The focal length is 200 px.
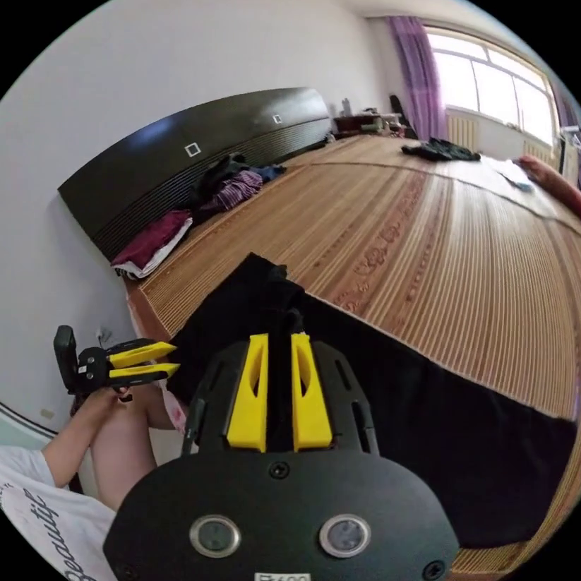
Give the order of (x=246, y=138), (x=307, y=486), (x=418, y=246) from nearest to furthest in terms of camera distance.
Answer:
(x=307, y=486) < (x=418, y=246) < (x=246, y=138)

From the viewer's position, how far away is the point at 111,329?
105.6 cm

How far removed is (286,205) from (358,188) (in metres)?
0.27

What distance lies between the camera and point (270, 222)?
25.51 inches

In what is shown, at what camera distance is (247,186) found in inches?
34.43

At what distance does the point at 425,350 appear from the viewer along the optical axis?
0.880 ft

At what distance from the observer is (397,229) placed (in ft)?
1.56

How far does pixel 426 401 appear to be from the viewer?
0.708 feet

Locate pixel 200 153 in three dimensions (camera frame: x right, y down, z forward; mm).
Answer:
(-535, -863, 1006)

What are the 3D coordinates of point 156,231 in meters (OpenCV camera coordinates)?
(-0.555, -0.262, 0.707)

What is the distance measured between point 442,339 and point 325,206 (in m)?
0.53

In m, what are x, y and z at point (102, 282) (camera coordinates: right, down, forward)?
(-1.179, -0.084, 0.911)

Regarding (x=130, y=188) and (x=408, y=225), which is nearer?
(x=408, y=225)

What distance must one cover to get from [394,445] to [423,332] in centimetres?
18.6

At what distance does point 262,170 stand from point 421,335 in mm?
1132

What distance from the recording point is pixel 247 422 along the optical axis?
0.06 m

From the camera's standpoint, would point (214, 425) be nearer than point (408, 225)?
Yes

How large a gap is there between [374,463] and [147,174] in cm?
134.9

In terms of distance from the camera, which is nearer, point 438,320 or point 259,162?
point 438,320

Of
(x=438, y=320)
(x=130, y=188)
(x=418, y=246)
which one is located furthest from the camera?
(x=130, y=188)

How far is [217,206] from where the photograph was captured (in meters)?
0.86

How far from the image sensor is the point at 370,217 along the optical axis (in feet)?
1.75

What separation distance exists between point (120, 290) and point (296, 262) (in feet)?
4.09
